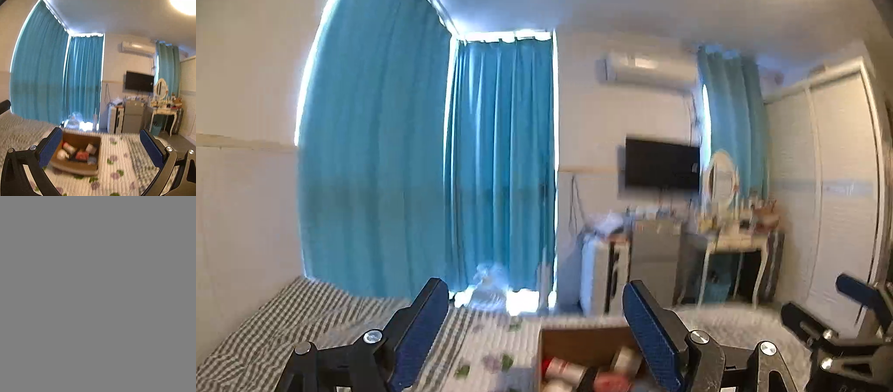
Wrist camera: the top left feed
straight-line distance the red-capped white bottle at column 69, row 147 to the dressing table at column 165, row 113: 2.00 m.
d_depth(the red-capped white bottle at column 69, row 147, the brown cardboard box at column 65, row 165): 0.15 m.
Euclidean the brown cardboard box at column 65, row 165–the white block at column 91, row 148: 0.19 m.
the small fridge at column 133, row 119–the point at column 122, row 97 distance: 0.59 m.
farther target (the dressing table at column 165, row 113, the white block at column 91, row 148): The dressing table.
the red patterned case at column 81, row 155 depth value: 0.40 m.
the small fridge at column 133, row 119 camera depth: 1.80 m.
